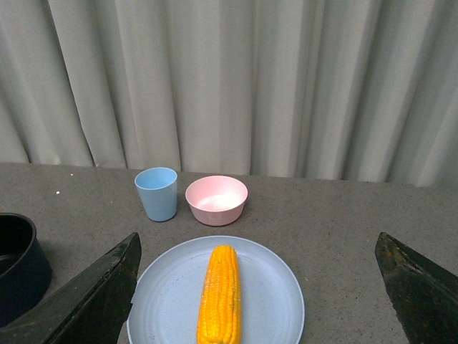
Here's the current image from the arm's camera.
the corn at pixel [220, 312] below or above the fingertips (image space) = below
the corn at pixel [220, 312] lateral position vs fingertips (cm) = 1.9 left
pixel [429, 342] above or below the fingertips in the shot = below
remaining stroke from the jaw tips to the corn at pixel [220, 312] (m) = 0.129
